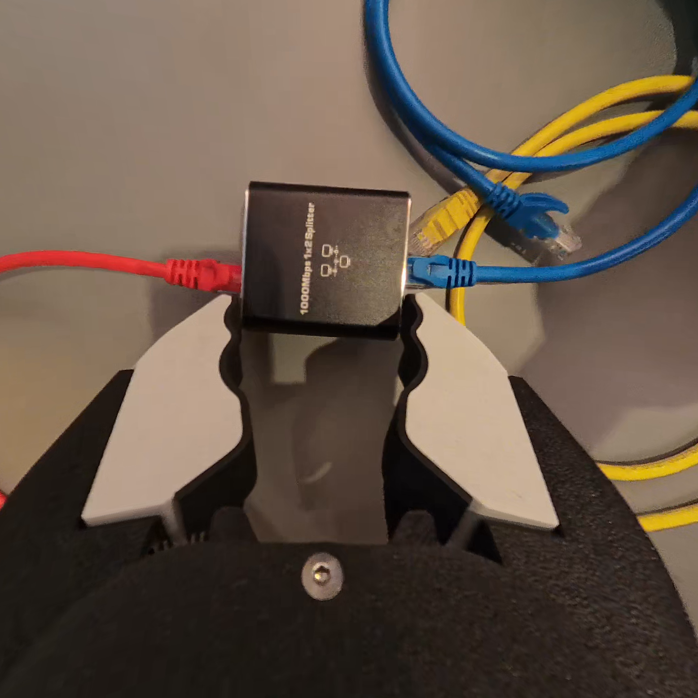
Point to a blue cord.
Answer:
(441, 271)

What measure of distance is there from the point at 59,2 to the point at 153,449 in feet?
0.612

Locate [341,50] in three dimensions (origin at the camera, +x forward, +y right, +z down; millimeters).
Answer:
(140, -3, -123)

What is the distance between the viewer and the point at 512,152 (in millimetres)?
146

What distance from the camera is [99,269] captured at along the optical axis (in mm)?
145

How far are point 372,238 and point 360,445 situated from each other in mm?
91

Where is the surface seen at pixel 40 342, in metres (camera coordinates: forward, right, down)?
(0.147, -0.133, -0.003)

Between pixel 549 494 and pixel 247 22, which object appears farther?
pixel 247 22

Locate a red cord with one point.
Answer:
(194, 273)

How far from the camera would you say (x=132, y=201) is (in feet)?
0.465

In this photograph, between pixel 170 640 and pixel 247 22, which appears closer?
pixel 170 640

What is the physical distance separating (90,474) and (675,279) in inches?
8.66

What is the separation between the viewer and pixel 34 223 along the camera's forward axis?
0.140 meters

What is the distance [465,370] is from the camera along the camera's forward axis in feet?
0.310

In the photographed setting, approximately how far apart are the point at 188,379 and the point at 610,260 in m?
0.157

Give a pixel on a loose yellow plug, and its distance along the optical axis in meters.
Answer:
(441, 222), 0.141 meters

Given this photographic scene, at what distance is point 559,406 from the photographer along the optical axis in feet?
0.555

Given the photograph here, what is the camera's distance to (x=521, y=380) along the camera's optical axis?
0.093 metres

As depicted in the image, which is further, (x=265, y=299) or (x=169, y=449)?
(x=265, y=299)

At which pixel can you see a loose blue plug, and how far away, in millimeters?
(544,217), 141 millimeters

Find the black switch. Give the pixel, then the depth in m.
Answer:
(325,259), 0.122 m

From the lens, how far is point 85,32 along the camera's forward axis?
5.14 inches
